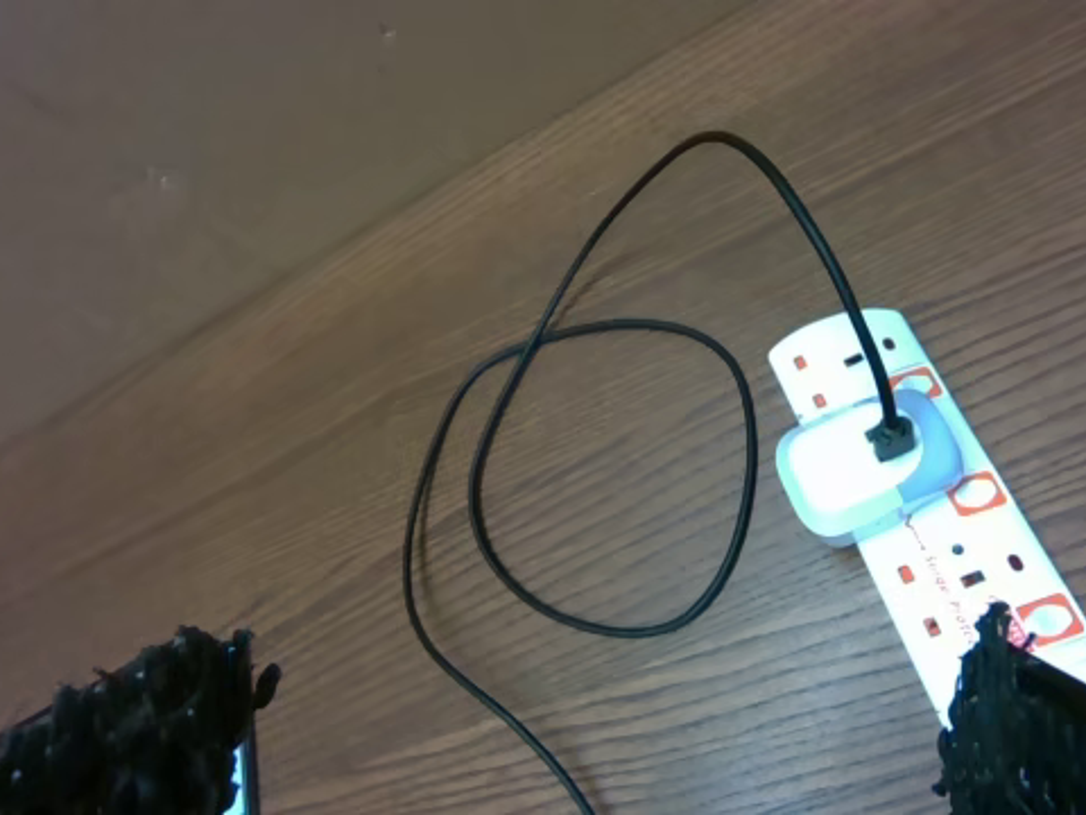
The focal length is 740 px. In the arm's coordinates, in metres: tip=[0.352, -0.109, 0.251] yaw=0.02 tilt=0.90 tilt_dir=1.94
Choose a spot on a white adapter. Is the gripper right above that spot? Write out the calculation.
White adapter: at (851, 462)
Spot straight below the gripper: (841, 702)
Error right in the picture: about 0.021 m
Error up in the picture: about 0.088 m
Picture right, in the arm's axes = (cos(yaw), sin(yaw)) = (cos(0.02), sin(0.02)) = (1.000, 0.020)
Picture up, in the arm's axes = (-sin(yaw), cos(yaw)) = (-0.020, 1.000)
Move = error right * picture right + error up * picture up = 0.021 * (1.000, 0.020) + 0.088 * (-0.020, 1.000) = (0.019, 0.088) m
New position = tip + move = (0.352, -0.109) + (0.019, 0.088) = (0.371, -0.021) m
Length of the move = sqrt(0.019^2 + 0.088^2) = 0.090 m
Lined up (within 0.02 m)? 0.090 >= 0.02, so no
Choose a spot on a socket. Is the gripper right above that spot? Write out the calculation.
Socket: at (953, 544)
Spot straight below the gripper: (841, 702)
Error right in the picture: about 0.054 m
Error up in the picture: about 0.059 m
Picture right, in the arm's axes = (cos(yaw), sin(yaw)) = (cos(0.02), sin(0.02)) = (1.000, 0.020)
Picture up, in the arm's axes = (-sin(yaw), cos(yaw)) = (-0.020, 1.000)
Move = error right * picture right + error up * picture up = 0.054 * (1.000, 0.020) + 0.059 * (-0.020, 1.000) = (0.053, 0.060) m
New position = tip + move = (0.352, -0.109) + (0.053, 0.060) = (0.405, -0.049) m
Length of the move = sqrt(0.053^2 + 0.060^2) = 0.080 m
Lined up (within 0.02 m)? 0.080 >= 0.02, so no
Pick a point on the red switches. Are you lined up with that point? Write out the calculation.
Red switches: at (976, 490)
Spot straight below the gripper: (841, 702)
Error right in the picture: about 0.066 m
Error up in the picture: about 0.082 m
Picture right, in the arm's axes = (cos(yaw), sin(yaw)) = (cos(0.02), sin(0.02)) = (1.000, 0.020)
Picture up, in the arm's axes = (-sin(yaw), cos(yaw)) = (-0.020, 1.000)
Move = error right * picture right + error up * picture up = 0.066 * (1.000, 0.020) + 0.082 * (-0.020, 1.000) = (0.064, 0.083) m
New position = tip + move = (0.352, -0.109) + (0.064, 0.083) = (0.416, -0.026) m
Length of the move = sqrt(0.064^2 + 0.083^2) = 0.105 m
Lined up (within 0.02 m)? 0.105 >= 0.02, so no
